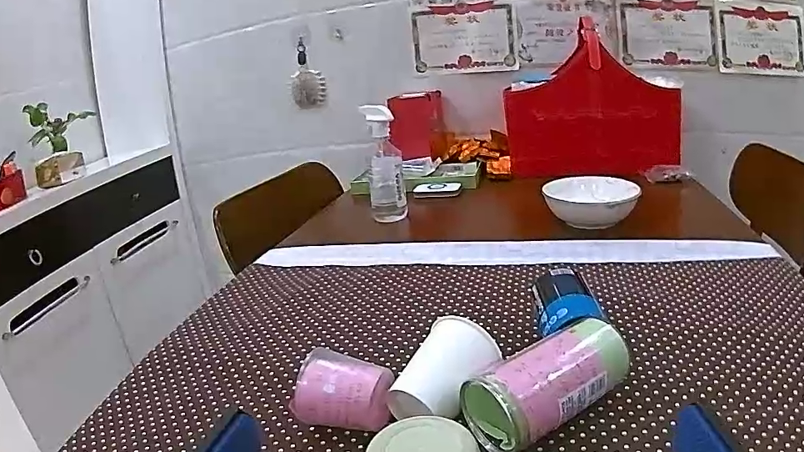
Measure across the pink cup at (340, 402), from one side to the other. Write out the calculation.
True span ≈ 6.2 cm
Opposite edges: (337, 428), (348, 355)
Span in the image = √((348 − 337)² + (428 − 355)²) = 74 px
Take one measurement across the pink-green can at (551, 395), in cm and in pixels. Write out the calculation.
True span ≈ 6.6 cm
Opposite edges: (525, 349), (567, 422)
Span in the image = √((567 − 525)² + (422 − 349)²) = 84 px
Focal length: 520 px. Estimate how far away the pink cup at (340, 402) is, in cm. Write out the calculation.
Distance from the camera = focal length × true span / span in the image = 520 × 6.2 / 74 = 43.6 cm
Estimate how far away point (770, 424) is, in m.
0.369
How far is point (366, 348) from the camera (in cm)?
54.8
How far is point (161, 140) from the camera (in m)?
1.459
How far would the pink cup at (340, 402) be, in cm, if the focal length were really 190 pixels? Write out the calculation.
Distance from the camera = focal length × true span / span in the image = 190 × 6.2 / 74 = 15.9 cm
